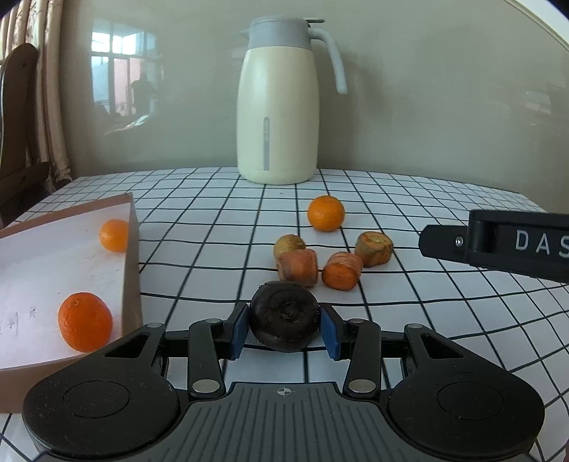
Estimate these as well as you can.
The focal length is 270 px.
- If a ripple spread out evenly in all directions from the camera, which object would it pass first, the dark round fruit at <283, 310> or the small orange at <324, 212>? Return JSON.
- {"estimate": "the dark round fruit"}
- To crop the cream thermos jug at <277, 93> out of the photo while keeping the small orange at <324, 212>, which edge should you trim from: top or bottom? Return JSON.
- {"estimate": "top"}
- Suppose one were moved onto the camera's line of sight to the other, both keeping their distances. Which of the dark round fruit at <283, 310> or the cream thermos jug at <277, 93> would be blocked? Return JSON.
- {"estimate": "the cream thermos jug"}
